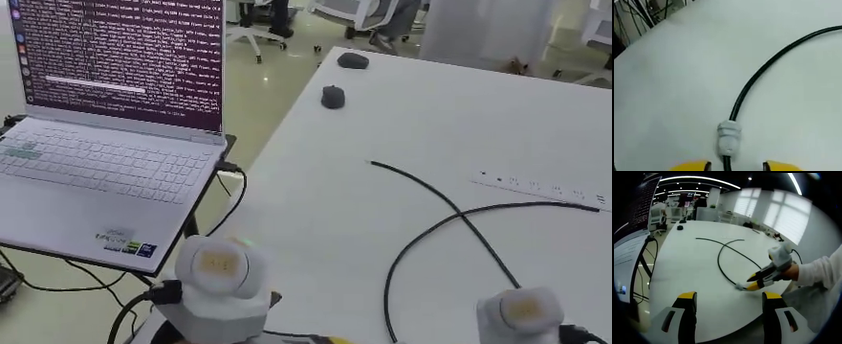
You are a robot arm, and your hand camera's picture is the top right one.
the gland at (728, 138) width (cm)	2.1
length (the gland at (728, 138)) (cm)	3.3
